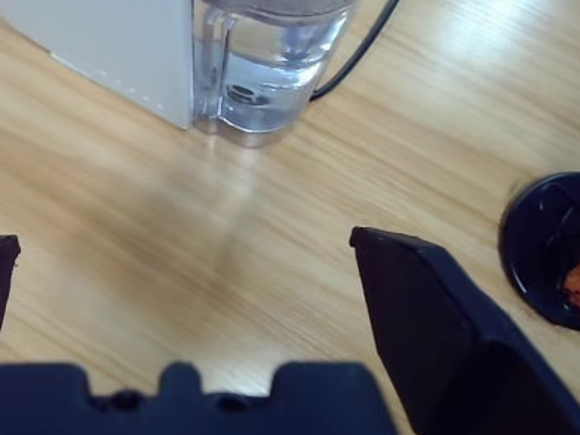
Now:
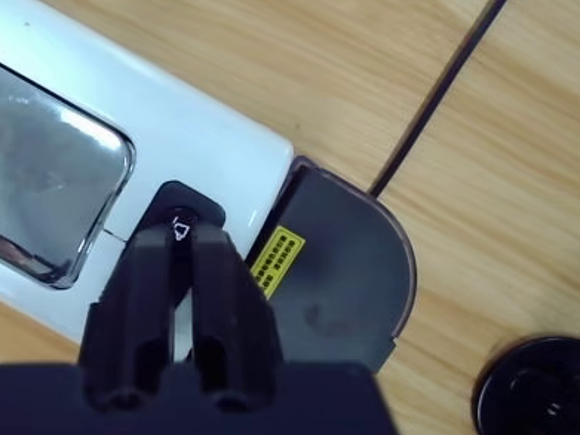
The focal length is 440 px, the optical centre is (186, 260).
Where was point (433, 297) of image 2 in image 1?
[442, 137]
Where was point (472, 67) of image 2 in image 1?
out of view
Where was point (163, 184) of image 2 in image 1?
out of view
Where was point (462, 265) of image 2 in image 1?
[463, 105]
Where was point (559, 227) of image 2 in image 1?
[549, 73]
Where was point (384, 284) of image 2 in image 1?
out of view
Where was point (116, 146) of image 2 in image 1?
out of view
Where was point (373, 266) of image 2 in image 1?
out of view
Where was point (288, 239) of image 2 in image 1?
out of view
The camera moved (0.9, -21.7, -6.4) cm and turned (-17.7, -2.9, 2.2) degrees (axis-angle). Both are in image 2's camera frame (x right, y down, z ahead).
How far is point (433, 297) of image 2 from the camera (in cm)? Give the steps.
Match in image 1: (442, 137)
Lens distortion: small
With the camera's turn undone = (442, 137) rotated by (17.7, 2.9, -2.2) degrees = (509, -50)
Parallax in y = -50 - 297 = -347 px
Pixels from centre = -50 - 260 = -310 px
Depth = (focal length * move down - pixels from centre * move ahead) / parallax = (440 * (-21.7) - (-310) * (-6.4)) / (-347) = (-9548 - 1984) / (-347) = -11532 / (-347) = 33.2 cm
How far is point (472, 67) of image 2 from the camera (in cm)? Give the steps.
Match in image 1: out of view, so can't triangulate
Depth ~ 30.5 cm
